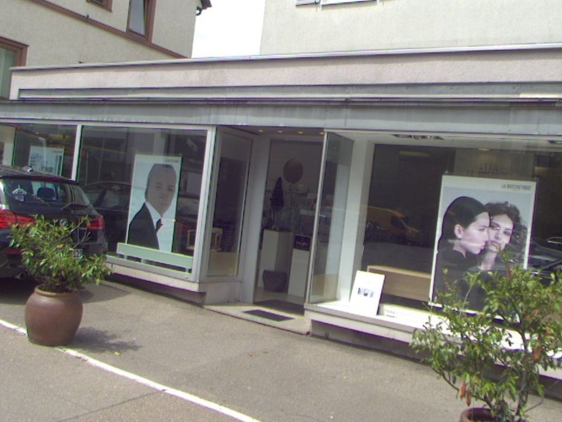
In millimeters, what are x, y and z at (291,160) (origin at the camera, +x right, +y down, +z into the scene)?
(230, -1021, 12632)

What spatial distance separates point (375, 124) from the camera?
613cm

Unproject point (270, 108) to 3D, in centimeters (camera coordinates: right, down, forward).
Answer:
(-11, -112, 684)

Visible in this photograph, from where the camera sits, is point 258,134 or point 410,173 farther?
point 410,173

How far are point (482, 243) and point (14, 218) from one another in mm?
4837

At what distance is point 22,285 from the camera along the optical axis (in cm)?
753

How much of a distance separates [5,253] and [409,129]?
4.35 m

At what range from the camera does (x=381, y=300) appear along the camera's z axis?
20.9 feet

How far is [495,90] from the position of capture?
6.23 m

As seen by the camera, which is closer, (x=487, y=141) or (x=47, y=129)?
(x=487, y=141)

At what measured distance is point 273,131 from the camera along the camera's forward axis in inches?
291

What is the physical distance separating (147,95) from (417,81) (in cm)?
427

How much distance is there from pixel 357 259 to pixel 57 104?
16.9ft

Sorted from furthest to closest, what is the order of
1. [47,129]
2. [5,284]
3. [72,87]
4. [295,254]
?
[47,129] → [72,87] → [295,254] → [5,284]

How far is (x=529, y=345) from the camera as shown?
5.55 metres

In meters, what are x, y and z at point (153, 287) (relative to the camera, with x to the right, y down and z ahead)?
(-1.70, 0.98, 8.05)

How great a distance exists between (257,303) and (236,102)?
8.60ft

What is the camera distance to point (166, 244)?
27.2 feet

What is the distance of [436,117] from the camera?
578cm

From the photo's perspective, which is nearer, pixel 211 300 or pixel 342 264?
pixel 342 264

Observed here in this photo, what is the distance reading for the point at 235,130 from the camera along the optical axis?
25.2 ft

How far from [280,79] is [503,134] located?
10.4 feet

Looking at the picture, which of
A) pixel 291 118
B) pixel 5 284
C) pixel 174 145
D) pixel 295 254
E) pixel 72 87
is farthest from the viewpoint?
pixel 174 145
